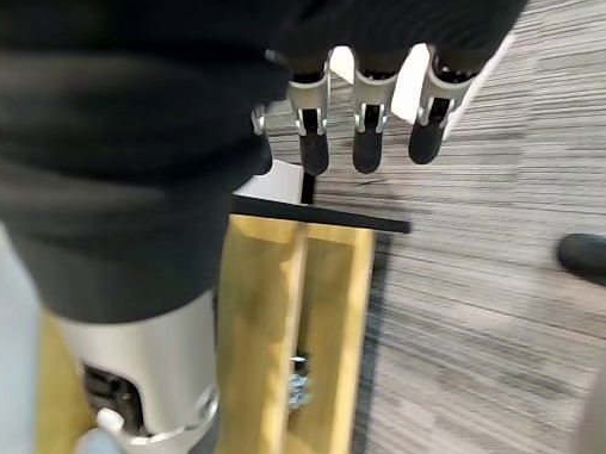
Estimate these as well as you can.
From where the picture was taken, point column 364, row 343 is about 813 mm away.
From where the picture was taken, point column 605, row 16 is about 563 mm away.
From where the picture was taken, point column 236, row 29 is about 51 mm away.
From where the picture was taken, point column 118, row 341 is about 58 mm away.
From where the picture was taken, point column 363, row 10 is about 66 mm away.
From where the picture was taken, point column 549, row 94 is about 607 mm away.
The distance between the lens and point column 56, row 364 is 539 mm.
